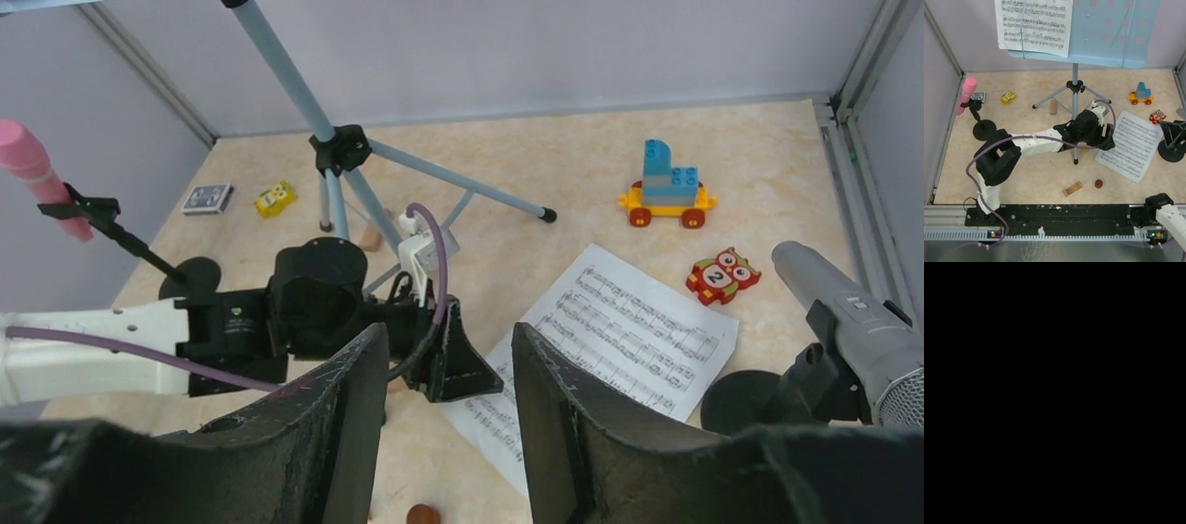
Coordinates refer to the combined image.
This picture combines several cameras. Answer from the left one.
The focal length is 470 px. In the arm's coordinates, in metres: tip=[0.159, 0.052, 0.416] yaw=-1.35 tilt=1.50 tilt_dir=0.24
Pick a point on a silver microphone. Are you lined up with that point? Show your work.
Silver microphone: pixel (861, 329)
Spot straight below the gripper: (560, 517)
Error right in the image: about 0.194 m
Error up in the image: about 0.052 m
Image right, in the arm's axes = (cos(yaw), sin(yaw)) = (cos(-1.35), sin(-1.35)) = (0.219, -0.976)
Image up, in the arm's axes = (-sin(yaw), cos(yaw)) = (0.976, 0.219)
Move = error right * image right + error up * image up = 0.194 * (0.219, -0.976) + 0.052 * (0.976, 0.219) = (0.093, -0.178) m
New position = tip + move = (0.159, 0.052) + (0.093, -0.178) = (0.252, -0.126) m
Distance to move = sqrt(0.093^2 + (-0.178)^2) = 0.201 m
Lined up (within 0.02 m)? 0.201 >= 0.02, so no
